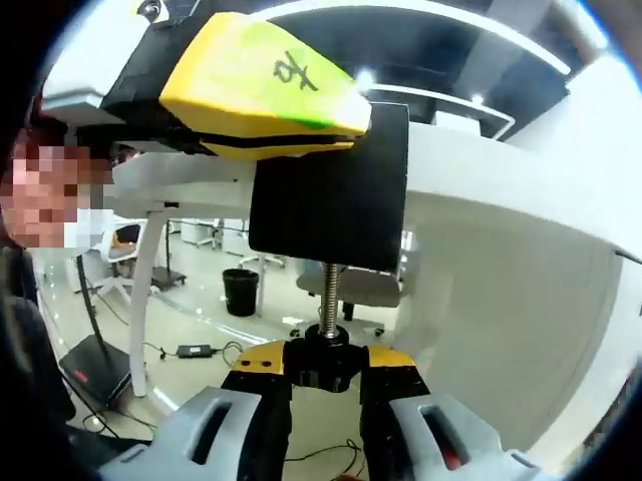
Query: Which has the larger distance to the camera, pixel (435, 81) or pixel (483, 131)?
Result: Pixel (483, 131).
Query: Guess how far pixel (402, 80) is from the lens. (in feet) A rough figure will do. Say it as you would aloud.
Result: Seven feet.
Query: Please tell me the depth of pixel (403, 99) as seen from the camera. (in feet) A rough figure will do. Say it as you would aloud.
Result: Nine feet.
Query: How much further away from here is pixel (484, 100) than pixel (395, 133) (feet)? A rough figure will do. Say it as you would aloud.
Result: Six feet.
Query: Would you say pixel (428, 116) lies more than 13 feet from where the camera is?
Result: Nope.
